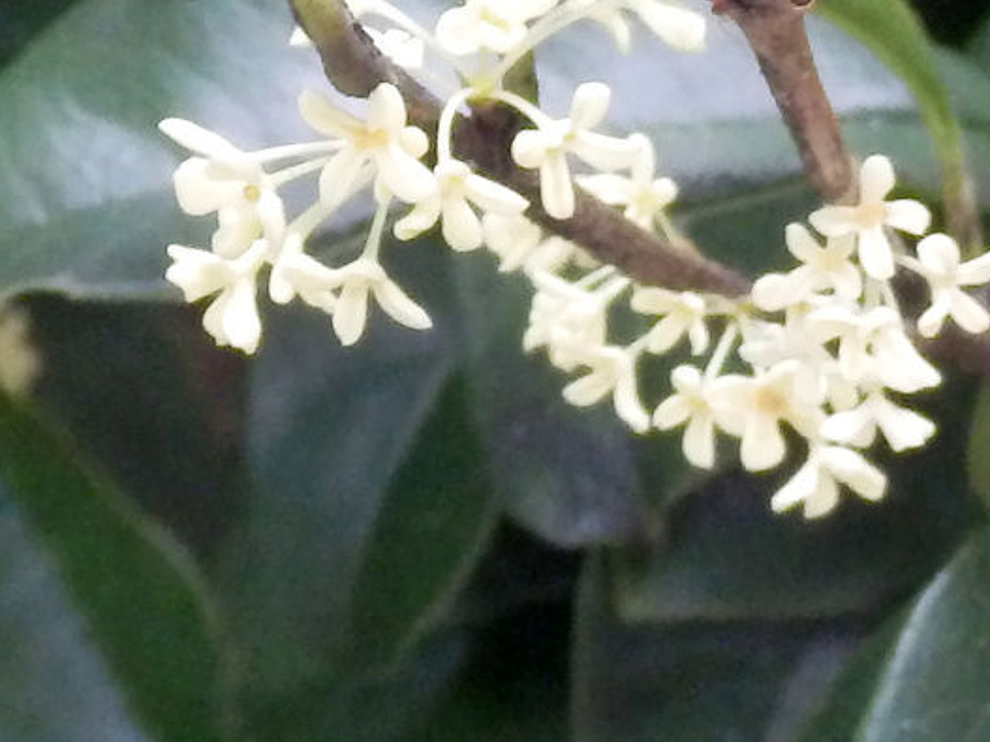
The camera sees the white flower cluster at [581, 305] at a depth of 18.3 centimeters.
The camera sees the surface at [718, 121] at a depth of 21.4 centimeters.
The camera sees the surface at [401, 556] at a depth of 26.3 centimeters.
The camera sees the surface at [489, 42] at a depth of 17.0 centimeters.
